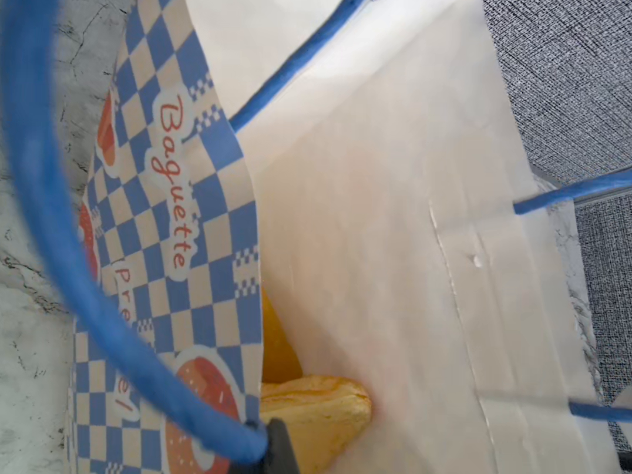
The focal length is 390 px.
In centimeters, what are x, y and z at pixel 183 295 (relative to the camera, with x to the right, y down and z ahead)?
(-3.6, 1.5, 10.3)

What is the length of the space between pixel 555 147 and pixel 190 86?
0.828 m

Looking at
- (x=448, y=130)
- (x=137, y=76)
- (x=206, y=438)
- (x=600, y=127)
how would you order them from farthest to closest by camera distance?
(x=600, y=127) > (x=448, y=130) > (x=137, y=76) > (x=206, y=438)

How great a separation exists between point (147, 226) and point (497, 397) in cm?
15.8

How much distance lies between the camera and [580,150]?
0.782 metres

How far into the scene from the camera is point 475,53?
0.160 meters

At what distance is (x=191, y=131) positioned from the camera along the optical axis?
0.308 feet

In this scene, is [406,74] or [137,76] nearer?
[137,76]

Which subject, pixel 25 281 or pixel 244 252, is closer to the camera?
pixel 244 252

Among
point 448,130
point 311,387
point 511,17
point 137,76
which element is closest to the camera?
point 137,76

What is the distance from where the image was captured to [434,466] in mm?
199

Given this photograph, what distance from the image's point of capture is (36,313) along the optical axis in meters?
0.269

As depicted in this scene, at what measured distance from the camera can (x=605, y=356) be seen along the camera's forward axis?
80.4 centimetres

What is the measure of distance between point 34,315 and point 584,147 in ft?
2.838

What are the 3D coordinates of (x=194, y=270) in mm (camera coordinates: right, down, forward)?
(-32, 8, 100)

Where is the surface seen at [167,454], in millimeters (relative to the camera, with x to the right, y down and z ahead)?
(-45, 61, 115)

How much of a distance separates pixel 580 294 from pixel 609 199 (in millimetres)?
190

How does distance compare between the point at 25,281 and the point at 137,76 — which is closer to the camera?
the point at 137,76

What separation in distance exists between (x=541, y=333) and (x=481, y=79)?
0.095 m

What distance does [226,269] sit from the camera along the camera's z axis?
92mm

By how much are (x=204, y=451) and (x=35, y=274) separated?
251 millimetres

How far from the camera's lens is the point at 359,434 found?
22.7 centimetres

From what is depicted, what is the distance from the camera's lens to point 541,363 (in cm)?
17.2
